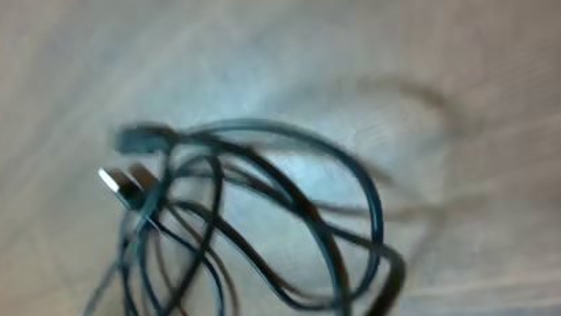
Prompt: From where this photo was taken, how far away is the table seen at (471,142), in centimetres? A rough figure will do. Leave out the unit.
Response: 14

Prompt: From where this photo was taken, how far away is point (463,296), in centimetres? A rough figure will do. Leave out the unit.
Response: 15

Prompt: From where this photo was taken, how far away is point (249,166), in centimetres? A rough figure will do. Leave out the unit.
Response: 19

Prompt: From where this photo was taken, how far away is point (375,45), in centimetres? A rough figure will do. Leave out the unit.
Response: 15

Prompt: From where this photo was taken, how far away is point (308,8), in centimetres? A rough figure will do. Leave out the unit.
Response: 16

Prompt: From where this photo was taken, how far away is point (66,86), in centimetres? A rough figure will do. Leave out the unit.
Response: 26

